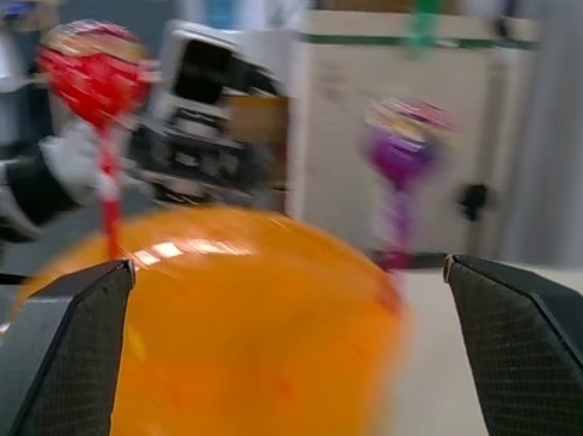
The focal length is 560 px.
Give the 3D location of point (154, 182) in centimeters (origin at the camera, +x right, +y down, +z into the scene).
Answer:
(-9.2, -2.4, 37.0)

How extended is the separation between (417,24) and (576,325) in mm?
980

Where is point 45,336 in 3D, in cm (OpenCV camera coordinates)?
(-3.1, 1.5, 6.8)

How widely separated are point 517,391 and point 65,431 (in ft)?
0.196

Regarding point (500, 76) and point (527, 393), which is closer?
point (527, 393)

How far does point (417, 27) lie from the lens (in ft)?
3.191

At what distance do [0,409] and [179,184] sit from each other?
1.029 ft

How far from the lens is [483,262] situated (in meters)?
0.098

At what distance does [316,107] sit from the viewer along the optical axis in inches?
39.40

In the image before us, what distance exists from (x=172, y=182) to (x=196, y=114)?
0.155 feet

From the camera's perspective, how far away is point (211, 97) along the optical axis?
35.4cm

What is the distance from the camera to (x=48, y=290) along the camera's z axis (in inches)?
3.20

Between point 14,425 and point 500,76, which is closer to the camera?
point 14,425

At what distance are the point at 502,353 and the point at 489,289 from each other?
10 millimetres

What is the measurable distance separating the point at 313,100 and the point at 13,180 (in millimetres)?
679

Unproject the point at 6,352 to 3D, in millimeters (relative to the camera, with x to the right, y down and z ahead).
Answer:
(-35, 17, 66)

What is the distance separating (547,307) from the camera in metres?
0.075

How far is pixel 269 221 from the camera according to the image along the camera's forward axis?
252mm

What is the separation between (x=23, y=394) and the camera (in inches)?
2.35

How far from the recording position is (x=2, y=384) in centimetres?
6.1
